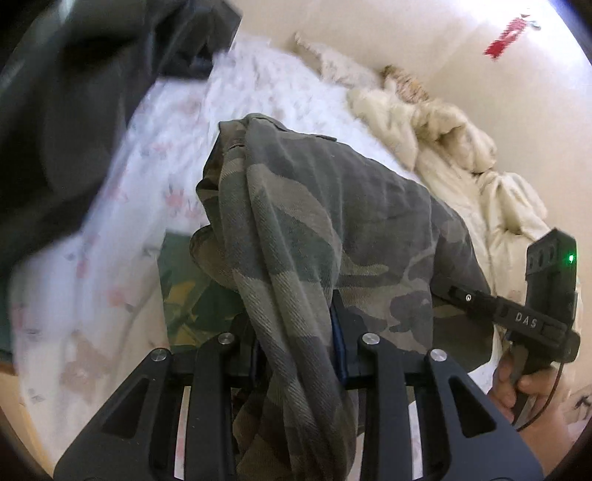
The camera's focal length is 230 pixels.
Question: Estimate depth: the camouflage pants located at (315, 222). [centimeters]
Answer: approximately 10.5 cm

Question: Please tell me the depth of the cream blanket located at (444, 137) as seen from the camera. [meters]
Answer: approximately 0.618 m

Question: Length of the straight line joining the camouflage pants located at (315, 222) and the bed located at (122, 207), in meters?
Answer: approximately 0.190 m

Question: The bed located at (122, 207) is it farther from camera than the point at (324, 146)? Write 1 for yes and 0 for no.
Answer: 1

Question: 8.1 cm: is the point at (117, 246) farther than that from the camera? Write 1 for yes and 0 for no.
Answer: 1

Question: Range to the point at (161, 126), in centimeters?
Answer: approximately 25.5 cm

